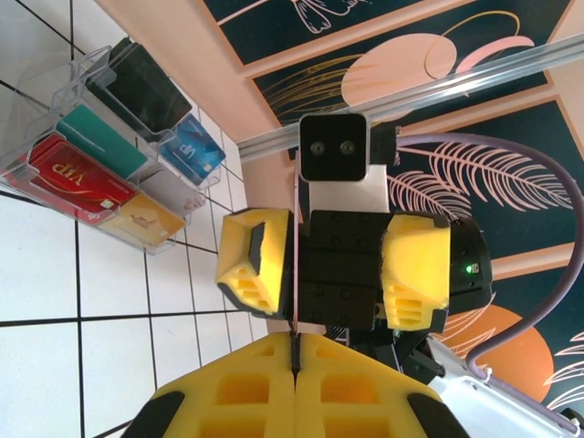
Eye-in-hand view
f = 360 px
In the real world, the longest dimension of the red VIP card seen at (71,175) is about 0.087 meters.
